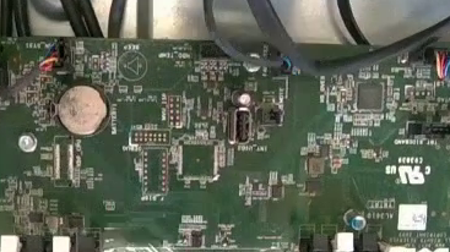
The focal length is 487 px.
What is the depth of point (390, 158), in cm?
21.5
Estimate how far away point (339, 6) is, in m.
0.21
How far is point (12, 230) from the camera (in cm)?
21.0
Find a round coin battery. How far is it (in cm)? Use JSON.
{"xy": [82, 109], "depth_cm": 20.0}
